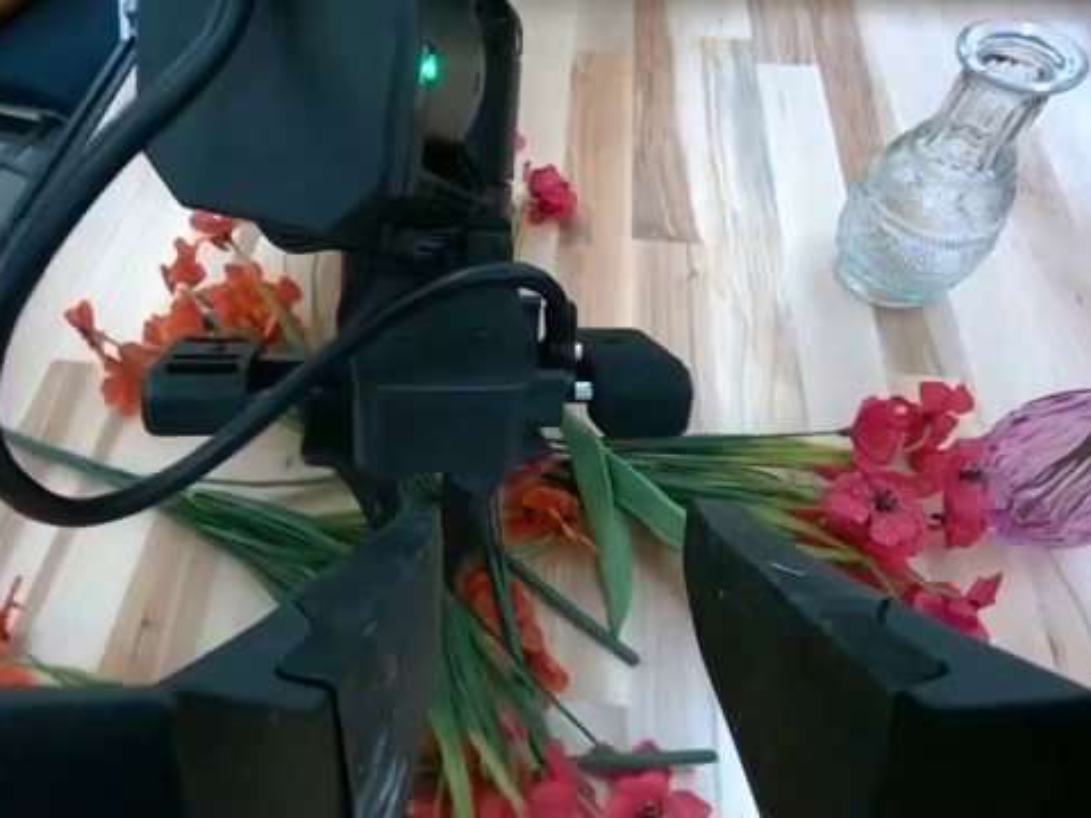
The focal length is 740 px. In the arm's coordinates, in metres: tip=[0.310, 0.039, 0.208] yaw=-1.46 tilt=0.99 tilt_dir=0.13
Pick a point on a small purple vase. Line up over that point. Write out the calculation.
Small purple vase: pixel (1080, 451)
Spot straight below the gripper: (545, 781)
Gap right in the image ≈ 0.210 m
Gap up in the image ≈ 0.107 m
Image right, in the arm's axes = (cos(yaw), sin(yaw)) = (cos(-1.46), sin(-1.46)) = (0.111, -0.994)
Image up, in the arm's axes = (-sin(yaw), cos(yaw)) = (0.994, 0.111)
Move = gap right · image right + gap up · image up = 0.210 · (0.111, -0.994) + 0.107 · (0.994, 0.111) = (0.130, -0.197) m
Goal = tip + move = (0.310, 0.039) + (0.130, -0.197) = (0.440, -0.158) m
Length of the move = √(0.130² + (-0.197)²) = 0.236 m
Lined up already (within 0.02 m)? 0.236 ≥ 0.02, so no
